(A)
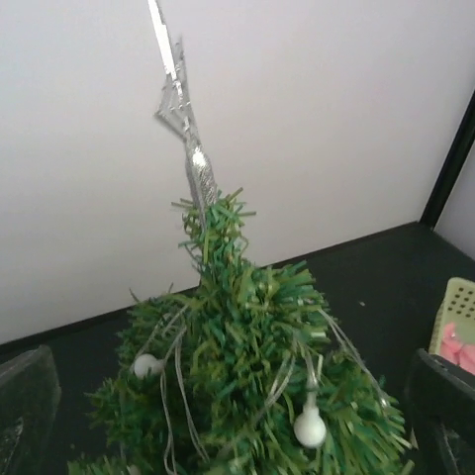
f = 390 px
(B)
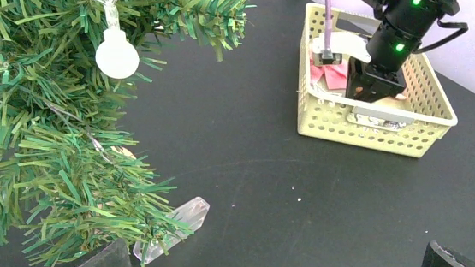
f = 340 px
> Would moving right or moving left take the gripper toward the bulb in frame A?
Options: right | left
right
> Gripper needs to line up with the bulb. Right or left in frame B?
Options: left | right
left
